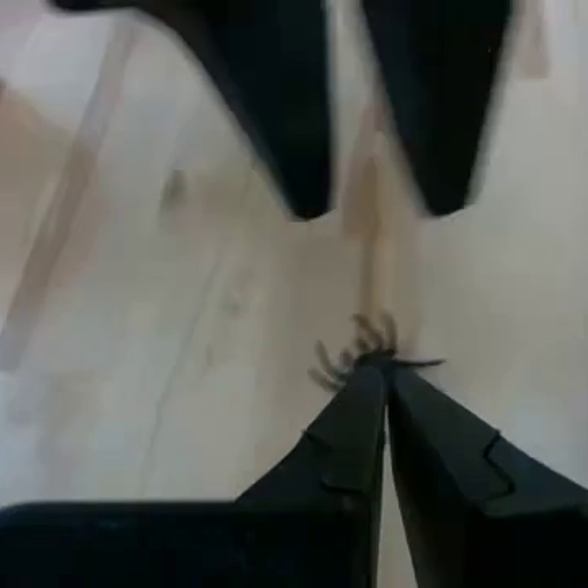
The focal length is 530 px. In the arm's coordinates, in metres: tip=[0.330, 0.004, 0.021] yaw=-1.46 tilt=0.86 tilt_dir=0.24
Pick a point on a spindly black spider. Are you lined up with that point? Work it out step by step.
Spindly black spider: pixel (363, 347)
Where the gripper would land if it went straight down: (395, 428)
Offset right in the image ≈ -0.008 m
Offset up in the image ≈ 0.023 m
Image right, in the arm's axes = (cos(yaw), sin(yaw)) = (cos(-1.46), sin(-1.46)) = (0.111, -0.994)
Image up, in the arm's axes = (-sin(yaw), cos(yaw)) = (0.994, 0.111)
Move = offset right × image right + offset up × image up = -0.008 × (0.111, -0.994) + 0.023 × (0.994, 0.111) = (0.022, 0.011) m
Target = tip + move = (0.330, 0.004) + (0.022, 0.011) = (0.352, 0.015) m
Distance to move = √(0.022² + 0.011²) = 0.025 m
Lined up (within 0.02 m)? 0.025 ≥ 0.02, so no
